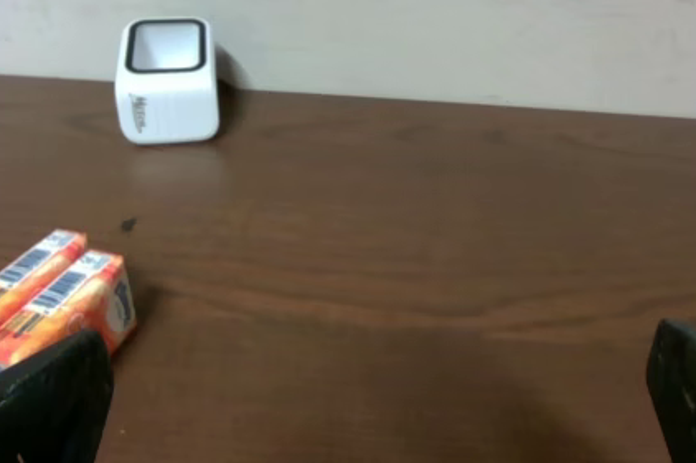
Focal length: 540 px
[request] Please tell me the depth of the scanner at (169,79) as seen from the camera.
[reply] approx. 47.7cm
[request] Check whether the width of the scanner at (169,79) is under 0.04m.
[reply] no
